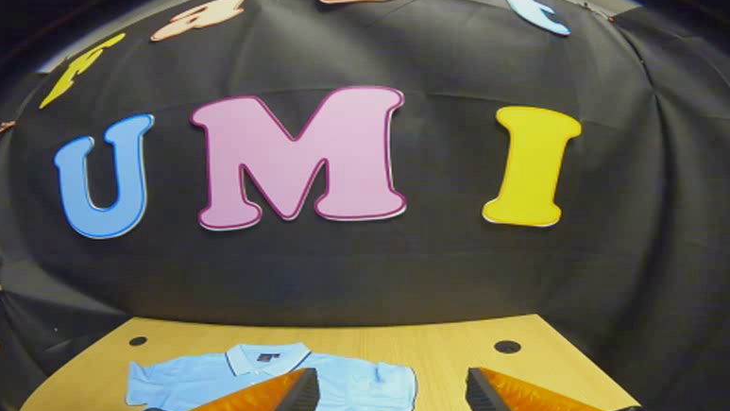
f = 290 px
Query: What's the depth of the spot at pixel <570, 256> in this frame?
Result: 540 mm, roughly.
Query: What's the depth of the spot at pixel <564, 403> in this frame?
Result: 63 mm, roughly.
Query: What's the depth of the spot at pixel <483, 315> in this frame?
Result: 601 mm, roughly.
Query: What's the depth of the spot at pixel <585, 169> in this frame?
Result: 477 mm, roughly.
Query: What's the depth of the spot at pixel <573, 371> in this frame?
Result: 329 mm, roughly.
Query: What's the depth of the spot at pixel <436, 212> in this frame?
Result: 517 mm, roughly.
